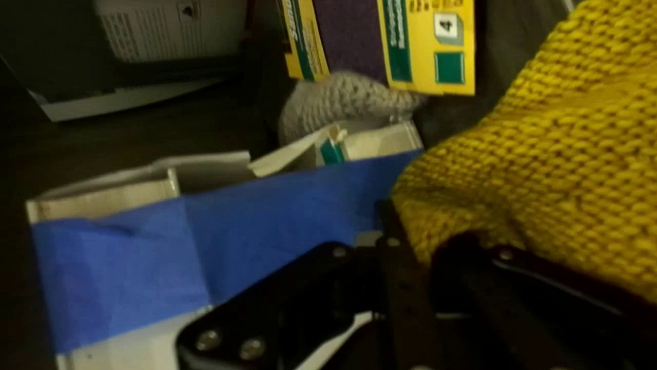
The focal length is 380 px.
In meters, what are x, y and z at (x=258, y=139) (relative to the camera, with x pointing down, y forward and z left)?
(-0.053, 0.438, 0.082)

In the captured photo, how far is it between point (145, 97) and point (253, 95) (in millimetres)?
112

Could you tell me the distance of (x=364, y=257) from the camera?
12.5cm

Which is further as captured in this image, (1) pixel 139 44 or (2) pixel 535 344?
(1) pixel 139 44

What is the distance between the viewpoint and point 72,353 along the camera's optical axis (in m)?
0.149

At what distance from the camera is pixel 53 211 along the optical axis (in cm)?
15.8

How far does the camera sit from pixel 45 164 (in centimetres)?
37.0

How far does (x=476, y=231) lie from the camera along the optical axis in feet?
0.411

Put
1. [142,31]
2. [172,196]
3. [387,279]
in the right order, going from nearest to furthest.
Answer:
[387,279]
[172,196]
[142,31]

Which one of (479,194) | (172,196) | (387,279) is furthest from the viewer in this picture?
(172,196)

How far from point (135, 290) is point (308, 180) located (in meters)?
0.087

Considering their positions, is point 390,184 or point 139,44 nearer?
point 390,184

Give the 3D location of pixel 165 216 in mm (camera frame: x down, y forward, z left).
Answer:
(14, 161, 70)

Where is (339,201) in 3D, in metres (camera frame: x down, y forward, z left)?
(0.008, 0.180, -0.005)

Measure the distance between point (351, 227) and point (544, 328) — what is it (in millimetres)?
106

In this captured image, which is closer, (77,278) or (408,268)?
(408,268)

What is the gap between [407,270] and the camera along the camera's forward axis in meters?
0.104

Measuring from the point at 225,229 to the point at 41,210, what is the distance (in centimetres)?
7.5

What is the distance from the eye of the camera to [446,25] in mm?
155

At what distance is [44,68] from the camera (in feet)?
1.008

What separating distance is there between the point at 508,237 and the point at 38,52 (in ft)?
1.150

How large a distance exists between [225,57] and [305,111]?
0.184 m

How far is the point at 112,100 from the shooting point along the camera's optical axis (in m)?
0.373
